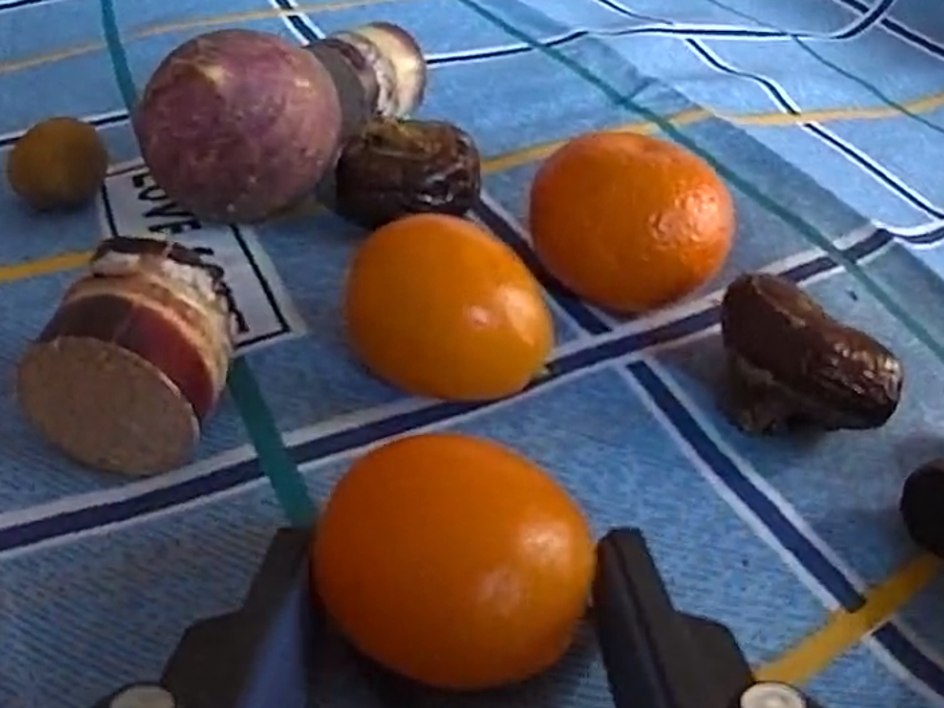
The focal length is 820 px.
After a quarter turn counterclockwise, is the orange at (453, 561) above or below the small brownish fruit at (60, 162)? -> above
If a cloth were dragged sideways across the view toward the right, which would be the final one it met, the orange at (453, 561) or the small brownish fruit at (60, 162)? -> the orange
Using the usual image convention with the origin at the top-left corner, which has a greater row index: the small brownish fruit at (60, 162) or the orange at (453, 561)? -> the orange
